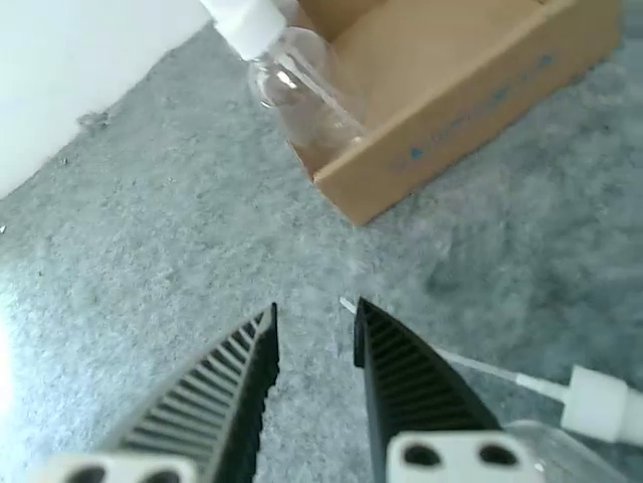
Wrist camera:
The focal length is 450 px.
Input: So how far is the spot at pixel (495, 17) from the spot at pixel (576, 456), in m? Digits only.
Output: 0.245
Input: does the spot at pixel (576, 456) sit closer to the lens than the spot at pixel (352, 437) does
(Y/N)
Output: Y
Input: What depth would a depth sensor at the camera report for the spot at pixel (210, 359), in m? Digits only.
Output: 0.103
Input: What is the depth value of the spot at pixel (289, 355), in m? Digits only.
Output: 0.258
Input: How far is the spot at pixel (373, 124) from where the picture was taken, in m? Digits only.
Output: 0.292
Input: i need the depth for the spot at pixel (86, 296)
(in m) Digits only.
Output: 0.384
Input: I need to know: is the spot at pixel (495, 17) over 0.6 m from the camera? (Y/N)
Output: N
